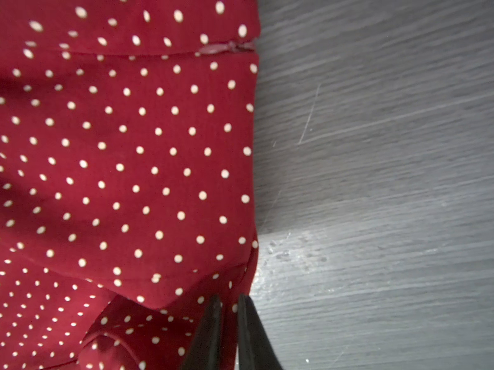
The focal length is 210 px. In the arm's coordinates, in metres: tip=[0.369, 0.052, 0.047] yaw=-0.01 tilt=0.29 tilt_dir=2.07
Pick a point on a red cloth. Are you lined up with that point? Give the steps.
Red cloth: pixel (100, 199)
Going straight down, the gripper lands at: (229, 305)
Error right in the picture ≈ -0.067 m
Error up in the picture ≈ 0.041 m
Picture right, in the arm's axes = (cos(yaw), sin(yaw)) = (cos(-0.01), sin(-0.01)) = (1.000, -0.010)
Picture up, in the arm's axes = (-sin(yaw), cos(yaw)) = (0.010, 1.000)
Move = error right * picture right + error up * picture up = -0.067 * (1.000, -0.010) + 0.041 * (0.010, 1.000) = (-0.067, 0.042) m
Goal = tip + move = (0.369, 0.052) + (-0.067, 0.042) = (0.302, 0.094) m
Length of the move = sqrt((-0.067)^2 + 0.042^2) = 0.079 m
Lined up (within 0.02 m)? 0.079 >= 0.02, so no
